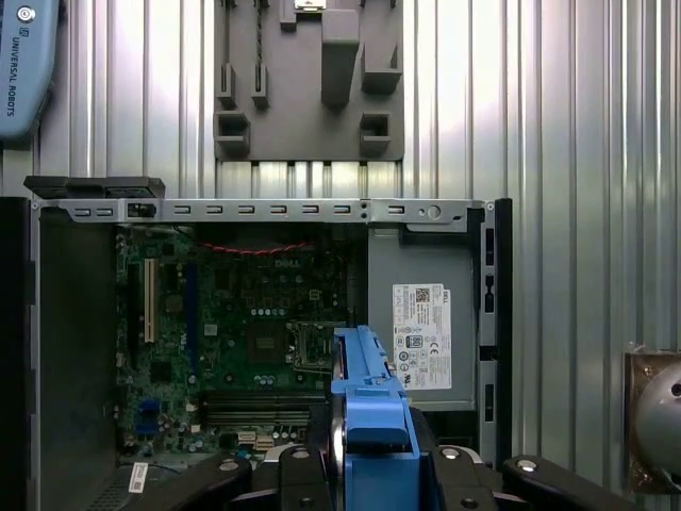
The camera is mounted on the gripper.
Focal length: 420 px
the surface at x=612, y=461 distance from the surface at x=57, y=391 = 22.2 inches
estimated 3D distance, the surface at x=445, y=342 to the surface at x=496, y=263 = 2.7 inches
foreground pick, the surface at x=612, y=461 vs the surface at x=392, y=355 = the surface at x=392, y=355
farther of the surface at x=246, y=157 and the surface at x=496, y=263 = the surface at x=246, y=157
the surface at x=445, y=342 distance from lens = 12.2 inches
depth at the surface at x=57, y=391 = 12.5 inches
the surface at x=528, y=350 distance from lens = 18.6 inches
